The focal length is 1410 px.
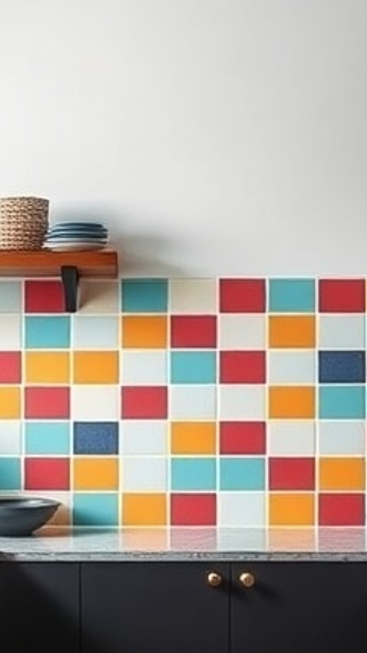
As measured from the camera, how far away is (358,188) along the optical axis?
13.1 feet

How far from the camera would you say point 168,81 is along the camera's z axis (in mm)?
3975

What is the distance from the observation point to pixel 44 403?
12.9 ft

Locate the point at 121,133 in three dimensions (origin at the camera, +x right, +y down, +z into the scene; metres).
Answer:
(-0.17, -0.53, 3.96)

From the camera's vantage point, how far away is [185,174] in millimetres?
3963

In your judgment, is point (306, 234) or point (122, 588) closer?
point (122, 588)

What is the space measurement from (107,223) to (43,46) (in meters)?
0.52

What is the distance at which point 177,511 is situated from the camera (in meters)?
3.91

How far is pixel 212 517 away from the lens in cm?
391

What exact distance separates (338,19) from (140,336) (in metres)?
1.04

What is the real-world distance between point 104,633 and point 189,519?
63 centimetres

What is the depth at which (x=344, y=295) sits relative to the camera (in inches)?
156

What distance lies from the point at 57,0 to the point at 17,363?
3.31 ft

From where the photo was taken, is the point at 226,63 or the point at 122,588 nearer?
the point at 122,588

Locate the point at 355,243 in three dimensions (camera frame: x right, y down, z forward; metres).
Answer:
(0.48, -0.23, 3.98)

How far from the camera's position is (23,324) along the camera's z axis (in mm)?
3944

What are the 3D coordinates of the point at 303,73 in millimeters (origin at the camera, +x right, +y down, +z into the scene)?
(335, -699, 3995)

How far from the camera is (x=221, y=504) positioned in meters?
3.92

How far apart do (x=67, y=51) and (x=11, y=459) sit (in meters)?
1.14

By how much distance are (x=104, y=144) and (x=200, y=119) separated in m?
0.28
